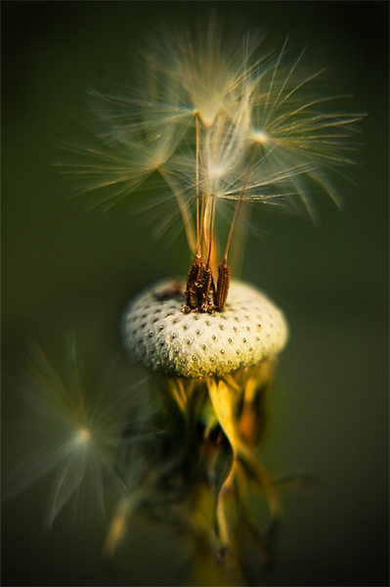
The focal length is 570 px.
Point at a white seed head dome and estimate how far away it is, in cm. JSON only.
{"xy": [201, 331], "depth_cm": 4.4}
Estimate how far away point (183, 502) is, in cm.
5.3
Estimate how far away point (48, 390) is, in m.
0.061
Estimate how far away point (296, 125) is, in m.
0.049
